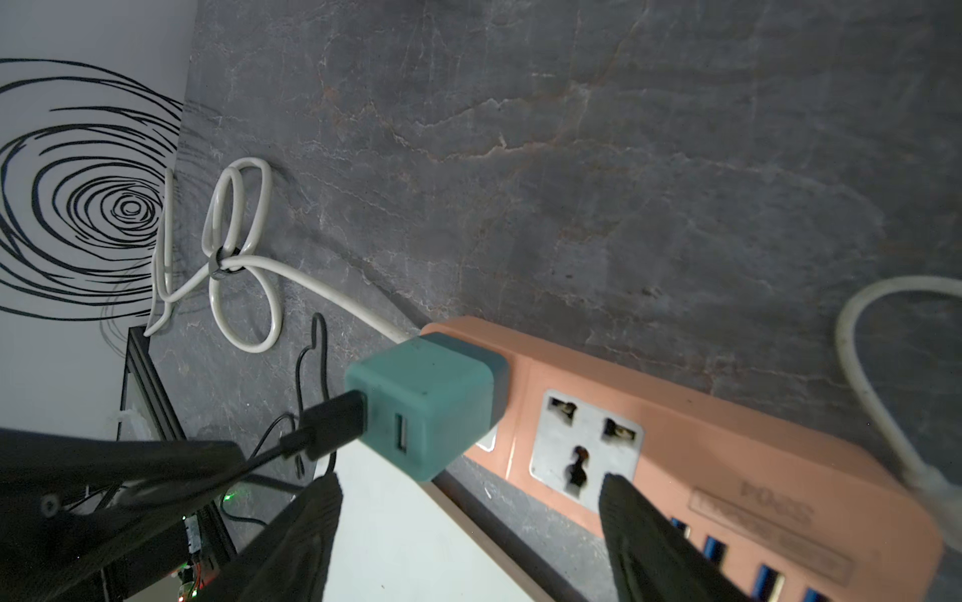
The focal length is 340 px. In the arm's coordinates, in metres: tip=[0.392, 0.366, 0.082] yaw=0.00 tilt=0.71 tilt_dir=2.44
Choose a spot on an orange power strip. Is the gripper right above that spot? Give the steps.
Orange power strip: at (809, 525)
Going straight down, the gripper lands at: (530, 441)
Offset right in the image ≈ 0.077 m
Offset up in the image ≈ -0.002 m
Image right, in the arm's axes = (cos(yaw), sin(yaw)) = (cos(0.00), sin(0.00)) = (1.000, 0.000)
Image up, in the arm's axes = (-sin(yaw), cos(yaw)) = (0.000, 1.000)
Move = offset right * image right + offset up * image up = 0.077 * (1.000, 0.000) + (-0.002) * (0.000, 1.000) = (0.077, -0.002) m
Goal = tip + move = (0.392, 0.366) + (0.077, -0.002) = (0.469, 0.364) m
Distance to move = sqrt(0.077^2 + (-0.002)^2) = 0.077 m
Lined up (within 0.02 m)? 0.077 >= 0.02, so no
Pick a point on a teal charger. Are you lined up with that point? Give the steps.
Teal charger: at (432, 385)
Going straight down, the gripper lands at: (530, 441)
Offset right in the image ≈ -0.017 m
Offset up in the image ≈ 0.025 m
Image right, in the arm's axes = (cos(yaw), sin(yaw)) = (cos(0.00), sin(0.00)) = (1.000, 0.000)
Image up, in the arm's axes = (-sin(yaw), cos(yaw)) = (0.000, 1.000)
Move = offset right * image right + offset up * image up = -0.017 * (1.000, 0.000) + 0.025 * (0.000, 1.000) = (-0.017, 0.025) m
Goal = tip + move = (0.392, 0.366) + (-0.017, 0.025) = (0.375, 0.391) m
Distance to move = sqrt((-0.017)^2 + 0.025^2) = 0.030 m
Lined up (within 0.02 m)? 0.030 >= 0.02, so no
